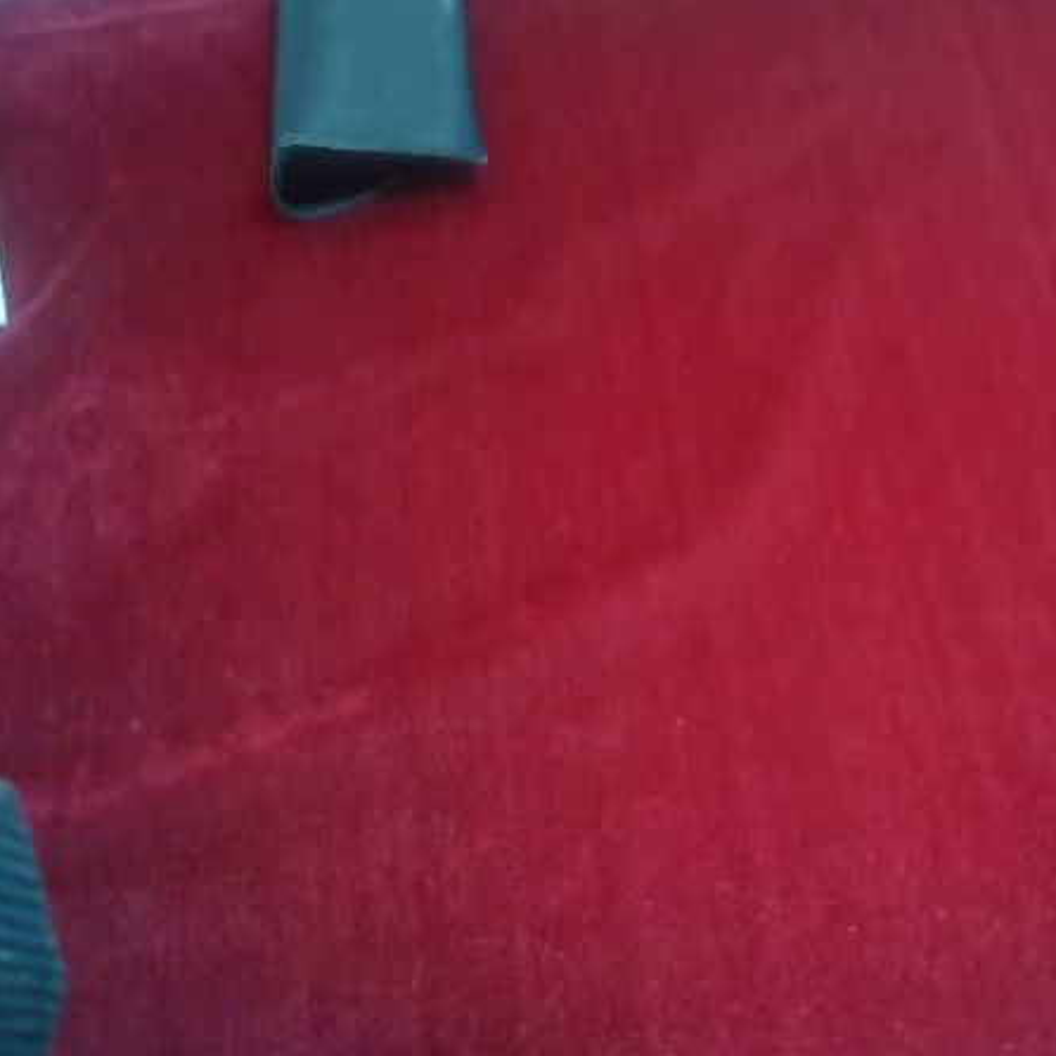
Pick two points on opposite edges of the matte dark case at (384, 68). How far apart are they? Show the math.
Actual size ~ 6.4 cm
Endpoints: (275, 68), (469, 68)
Apparent size = 469 - 275 = 194 px
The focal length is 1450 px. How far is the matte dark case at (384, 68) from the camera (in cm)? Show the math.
Distance = focal length * actual size / apparent size = 1450 * 6.4 / 194 = 47.8 cm
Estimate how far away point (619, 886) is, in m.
0.363
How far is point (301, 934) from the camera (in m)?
0.360
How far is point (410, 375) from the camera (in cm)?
45.9
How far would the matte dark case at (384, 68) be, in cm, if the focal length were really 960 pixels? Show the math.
Distance = focal length * actual size / apparent size = 960 * 6.4 / 194 = 31.7 cm
